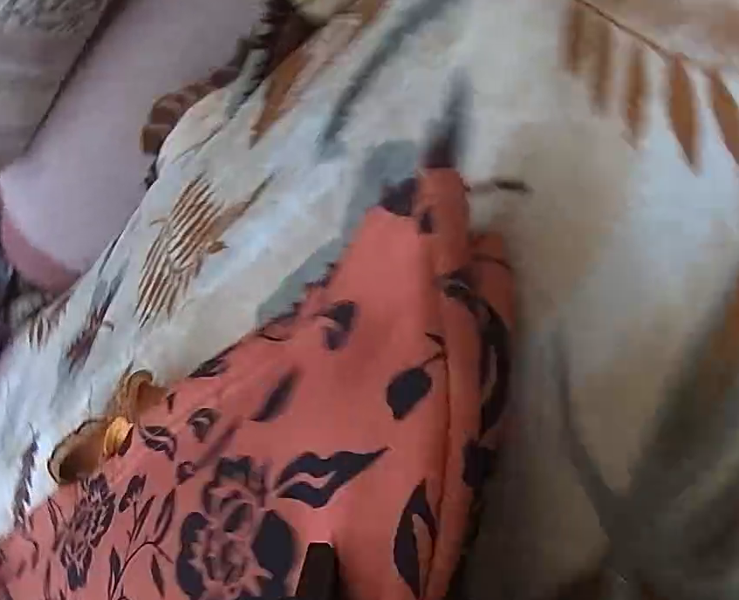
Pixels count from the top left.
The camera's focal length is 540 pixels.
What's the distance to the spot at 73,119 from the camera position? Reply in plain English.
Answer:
The spot at 73,119 has a depth from the camera of 50.9 cm.
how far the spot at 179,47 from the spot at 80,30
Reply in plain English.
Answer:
Measured point to point, the spot at 179,47 and the spot at 80,30 are 12.1 cm apart.
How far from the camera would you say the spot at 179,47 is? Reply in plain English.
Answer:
The estimated depth of the spot at 179,47 from the camera is 46.1 cm.
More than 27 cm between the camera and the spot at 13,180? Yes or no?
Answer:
Yes
